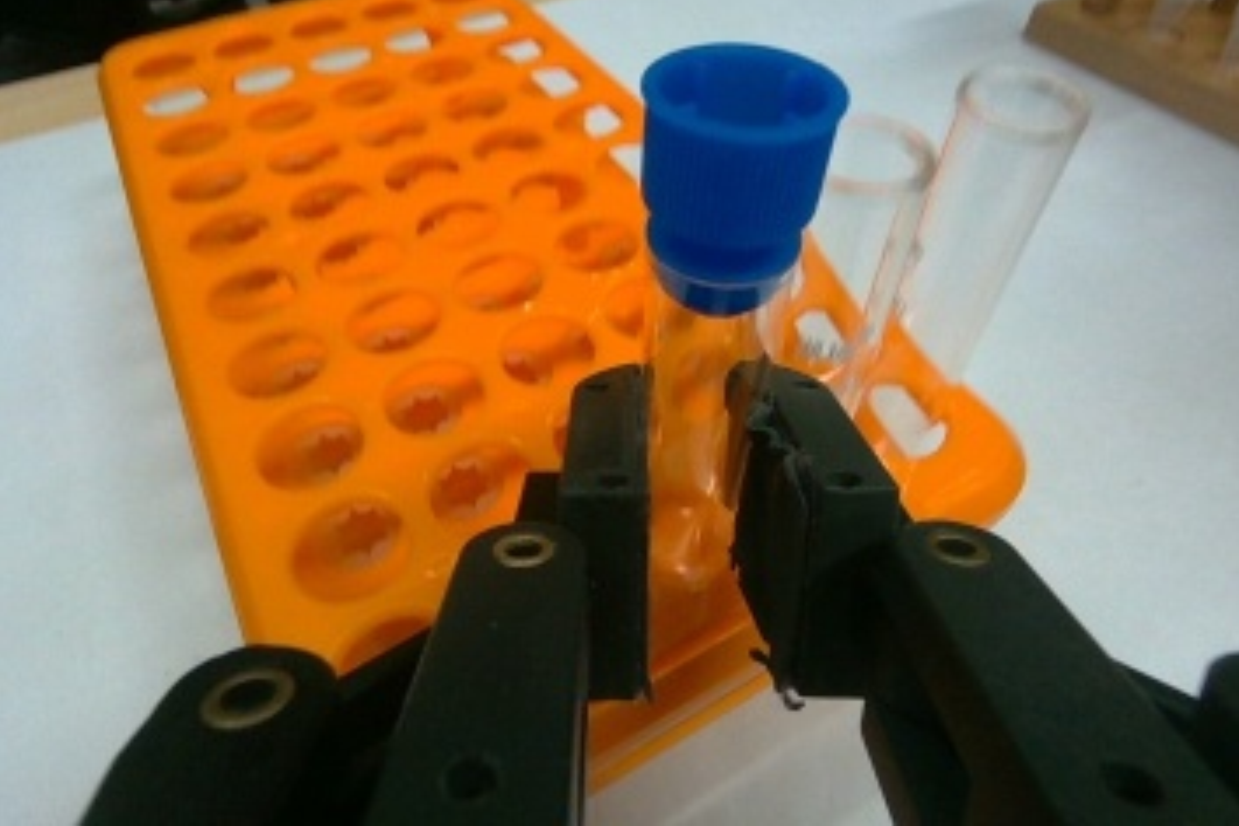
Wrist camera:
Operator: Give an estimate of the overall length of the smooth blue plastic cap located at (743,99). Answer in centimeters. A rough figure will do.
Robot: around 2 cm
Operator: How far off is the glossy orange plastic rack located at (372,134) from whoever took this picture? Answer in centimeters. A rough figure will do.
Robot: Approximately 20 cm.
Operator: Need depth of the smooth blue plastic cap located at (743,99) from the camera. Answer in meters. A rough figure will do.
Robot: 0.06 m from the camera.
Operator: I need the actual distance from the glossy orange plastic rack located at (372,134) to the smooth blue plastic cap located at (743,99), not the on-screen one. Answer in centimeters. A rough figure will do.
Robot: ~17 cm
